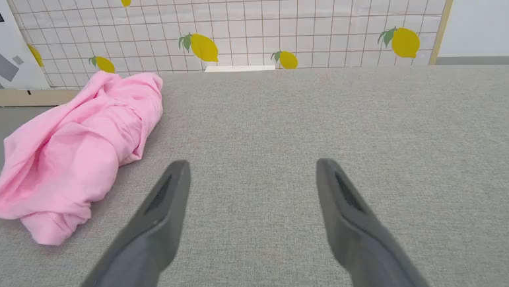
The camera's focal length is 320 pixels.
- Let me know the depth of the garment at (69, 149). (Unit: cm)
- 29.0 cm or so.
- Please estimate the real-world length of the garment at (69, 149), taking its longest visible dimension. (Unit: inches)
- 7.9 in, roughly.
